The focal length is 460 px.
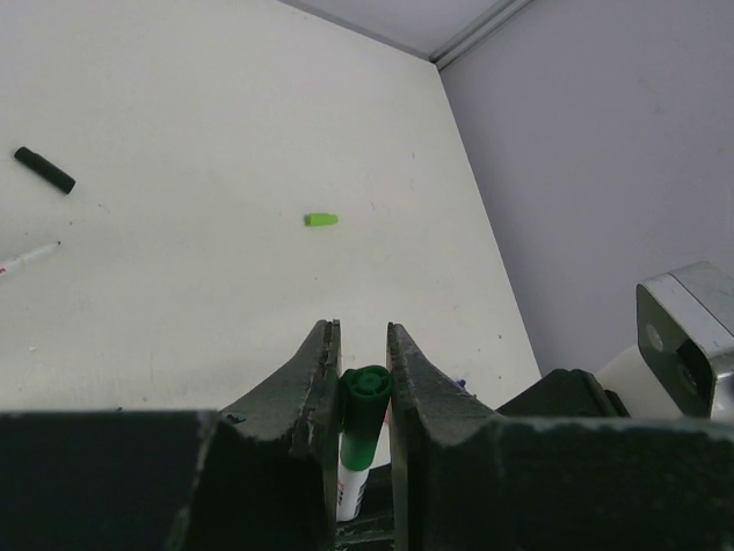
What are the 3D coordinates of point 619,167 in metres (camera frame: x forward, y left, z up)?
(0.690, -0.386, 0.165)

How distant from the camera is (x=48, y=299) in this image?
0.316 metres

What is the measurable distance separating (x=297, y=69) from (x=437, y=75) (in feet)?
1.168

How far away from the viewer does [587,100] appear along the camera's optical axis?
71.3 cm

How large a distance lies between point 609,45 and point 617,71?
43mm

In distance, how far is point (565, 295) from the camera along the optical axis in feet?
2.498

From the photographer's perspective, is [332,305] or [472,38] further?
[472,38]

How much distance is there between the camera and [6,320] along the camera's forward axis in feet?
0.974

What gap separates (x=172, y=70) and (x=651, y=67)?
2.113ft

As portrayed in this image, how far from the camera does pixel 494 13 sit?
0.783 m

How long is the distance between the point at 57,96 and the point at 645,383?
44.4cm

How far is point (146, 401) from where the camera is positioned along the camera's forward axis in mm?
339

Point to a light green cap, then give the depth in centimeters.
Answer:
[320, 219], 50.9 centimeters

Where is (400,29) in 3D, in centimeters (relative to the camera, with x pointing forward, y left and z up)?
(76.4, -5.6, 41.4)

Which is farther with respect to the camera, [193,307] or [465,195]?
[465,195]

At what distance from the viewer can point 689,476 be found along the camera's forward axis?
1.21 inches

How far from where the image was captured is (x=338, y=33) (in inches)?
25.98

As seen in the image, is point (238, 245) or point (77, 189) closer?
point (77, 189)
